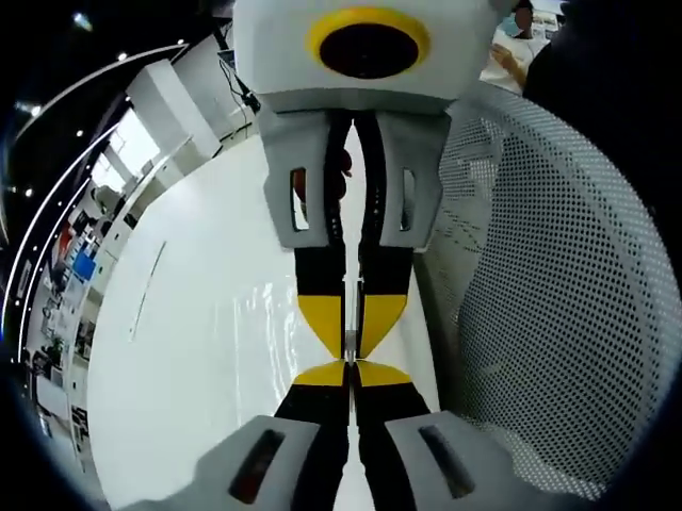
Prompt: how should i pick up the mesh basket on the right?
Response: grip it by the rim and lift it gently so it doesn't bend.

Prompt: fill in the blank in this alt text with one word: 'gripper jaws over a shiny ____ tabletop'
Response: white

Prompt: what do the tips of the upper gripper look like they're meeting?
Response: the tips of another gripper

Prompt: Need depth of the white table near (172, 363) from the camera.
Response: about 0.246 m

